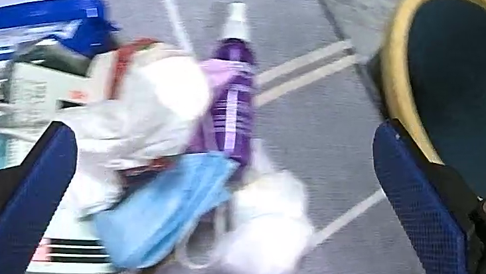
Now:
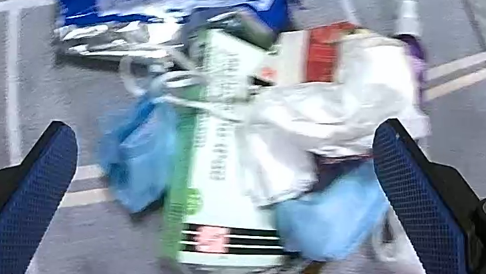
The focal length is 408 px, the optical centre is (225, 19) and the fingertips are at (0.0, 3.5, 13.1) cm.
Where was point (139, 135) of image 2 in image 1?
out of view
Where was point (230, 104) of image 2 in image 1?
[37, 128]
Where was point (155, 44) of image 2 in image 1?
out of view
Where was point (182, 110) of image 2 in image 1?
out of view
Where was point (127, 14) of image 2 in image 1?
out of view
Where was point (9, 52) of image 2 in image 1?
out of view
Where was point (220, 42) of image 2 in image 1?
[27, 73]
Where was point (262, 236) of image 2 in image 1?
[84, 245]
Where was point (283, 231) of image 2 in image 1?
[104, 240]
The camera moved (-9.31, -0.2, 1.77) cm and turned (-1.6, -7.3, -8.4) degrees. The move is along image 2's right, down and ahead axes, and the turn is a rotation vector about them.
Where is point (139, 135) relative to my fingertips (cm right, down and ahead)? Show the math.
In image 1: out of view, so can't triangulate
Depth ≈ 16.7 cm
Right of the camera ≈ -3.6 cm
Down from the camera ≈ 4.9 cm
From the fingertips = (right, down, depth) - fingertips = (-3.6, 4.9, 16.7) - (0.0, 3.5, 13.1) = (-3.6, 1.4, 3.6) cm
Between the fingers? no
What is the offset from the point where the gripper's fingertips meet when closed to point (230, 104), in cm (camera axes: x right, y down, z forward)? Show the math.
In image 1: (37, 128)
Lens distortion: too large to triangulate
Depth ≈ 21.4 cm
Right of the camera = (x - centre x) * depth / focal length = (230 - 225) * 21.4 / 408 = 0.3 cm
Down from the camera = (y - centre y) * depth / focal length = (104 - 19) * 21.4 / 408 = 4.5 cm
From the fingertips = (right, down, depth) - fingertips = (0.3, 4.5, 21.4) - (0.0, 3.5, 13.1) = (0.3, 1.0, 8.3) cm
Between the fingers? no
